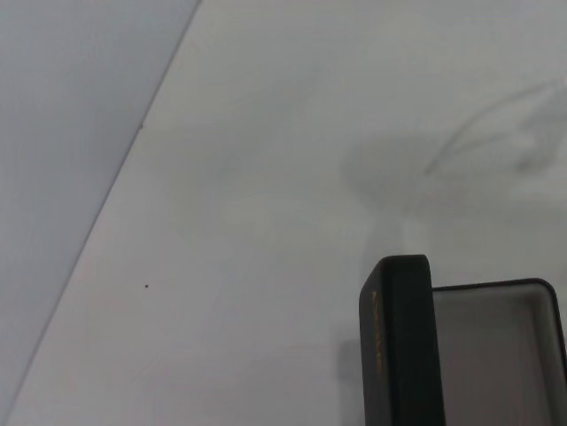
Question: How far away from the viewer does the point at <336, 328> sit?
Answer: 12.3 inches

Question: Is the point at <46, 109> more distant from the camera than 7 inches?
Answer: yes

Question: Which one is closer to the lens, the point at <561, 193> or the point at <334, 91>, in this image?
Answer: the point at <561, 193>

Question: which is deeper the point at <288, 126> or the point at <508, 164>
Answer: the point at <288, 126>

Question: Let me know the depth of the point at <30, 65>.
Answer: 12.8 inches

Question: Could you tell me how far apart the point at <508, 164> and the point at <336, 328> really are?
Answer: 5.5 inches

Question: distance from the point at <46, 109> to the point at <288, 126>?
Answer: 6.3 inches

